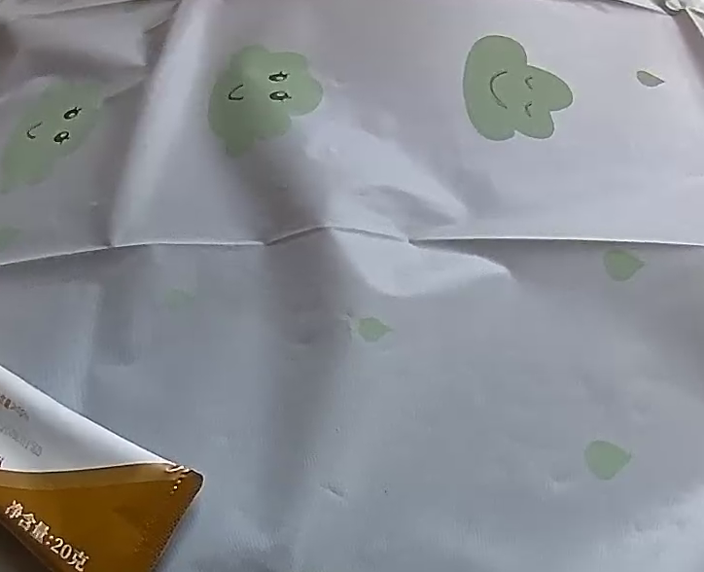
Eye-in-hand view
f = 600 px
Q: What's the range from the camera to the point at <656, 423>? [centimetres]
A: approx. 14.6 cm
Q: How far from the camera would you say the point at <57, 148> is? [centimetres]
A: approx. 21.3 cm
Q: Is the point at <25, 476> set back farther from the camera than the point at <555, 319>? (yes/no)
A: no
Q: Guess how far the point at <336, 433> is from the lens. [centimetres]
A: approx. 14.7 cm
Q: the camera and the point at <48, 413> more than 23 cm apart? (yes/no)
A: no
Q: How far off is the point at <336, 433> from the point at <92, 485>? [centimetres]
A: approx. 6.3 cm
